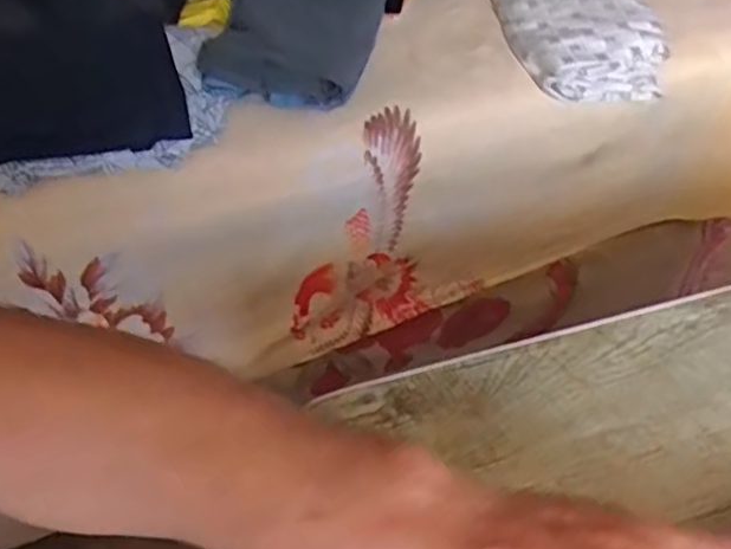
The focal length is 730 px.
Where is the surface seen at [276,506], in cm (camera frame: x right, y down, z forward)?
(-3.1, 8.2, 25.9)

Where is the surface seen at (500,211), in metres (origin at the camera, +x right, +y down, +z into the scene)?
(0.144, -0.067, 0.766)

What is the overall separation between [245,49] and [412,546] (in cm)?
53.4

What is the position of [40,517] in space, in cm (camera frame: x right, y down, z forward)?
(-12.2, 9.1, 27.8)

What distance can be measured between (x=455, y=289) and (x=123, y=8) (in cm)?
46.6

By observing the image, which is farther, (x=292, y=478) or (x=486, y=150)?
(x=486, y=150)

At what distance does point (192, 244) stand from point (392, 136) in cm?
21.4

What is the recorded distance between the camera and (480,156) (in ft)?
2.35

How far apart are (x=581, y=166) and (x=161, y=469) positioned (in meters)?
0.61

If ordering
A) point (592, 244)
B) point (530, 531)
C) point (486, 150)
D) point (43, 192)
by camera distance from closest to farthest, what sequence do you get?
point (530, 531)
point (43, 192)
point (486, 150)
point (592, 244)

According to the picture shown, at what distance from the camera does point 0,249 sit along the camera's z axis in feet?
2.20

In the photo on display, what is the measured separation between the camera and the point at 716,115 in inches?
30.84

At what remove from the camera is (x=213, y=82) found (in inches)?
26.72

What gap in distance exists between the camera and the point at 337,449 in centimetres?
26.8

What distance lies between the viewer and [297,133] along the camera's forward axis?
2.234 ft

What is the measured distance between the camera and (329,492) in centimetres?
25.9

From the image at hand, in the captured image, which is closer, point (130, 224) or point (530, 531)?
point (530, 531)

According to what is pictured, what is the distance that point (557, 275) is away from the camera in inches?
33.93

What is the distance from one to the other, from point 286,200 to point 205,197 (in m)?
0.07

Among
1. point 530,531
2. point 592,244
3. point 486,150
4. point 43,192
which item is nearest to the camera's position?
point 530,531

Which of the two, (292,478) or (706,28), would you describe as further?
(706,28)

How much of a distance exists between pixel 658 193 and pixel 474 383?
0.54 m

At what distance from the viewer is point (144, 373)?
0.28 m
